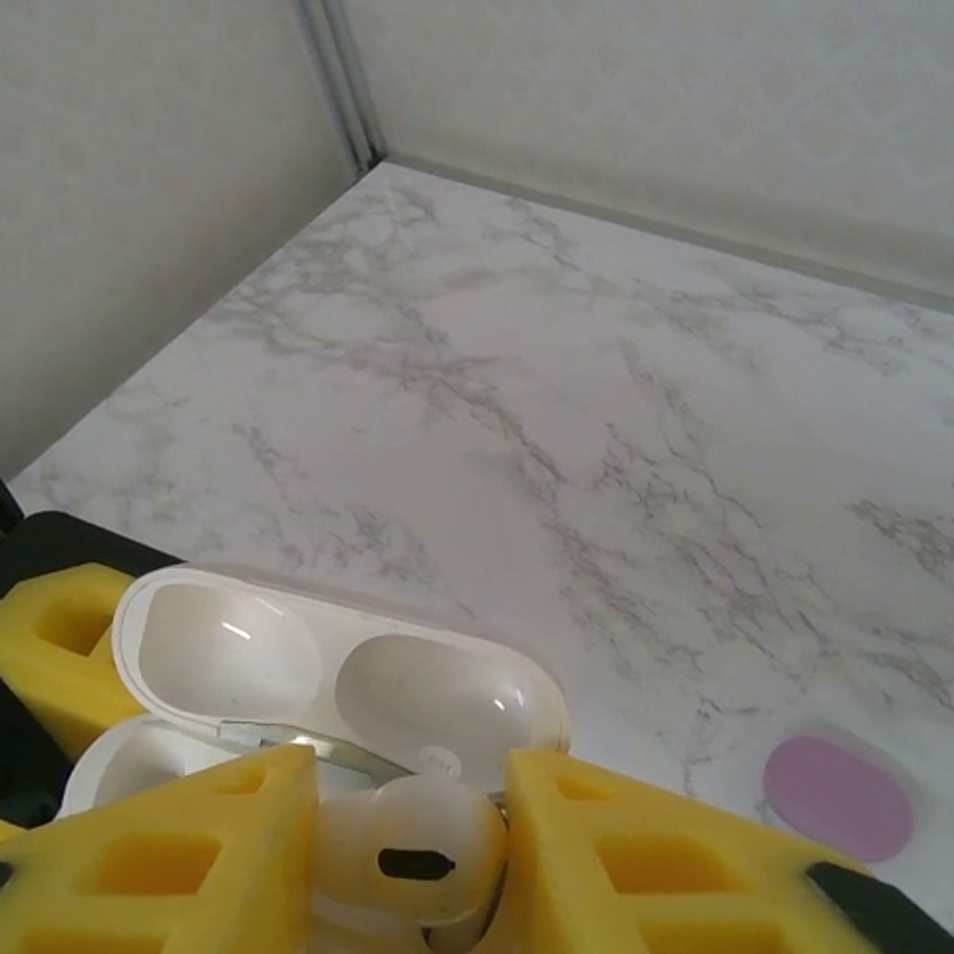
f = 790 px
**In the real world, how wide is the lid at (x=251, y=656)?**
roughly 2.1 centimetres

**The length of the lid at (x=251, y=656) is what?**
roughly 5.9 centimetres

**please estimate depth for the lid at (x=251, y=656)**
roughly 10.4 centimetres

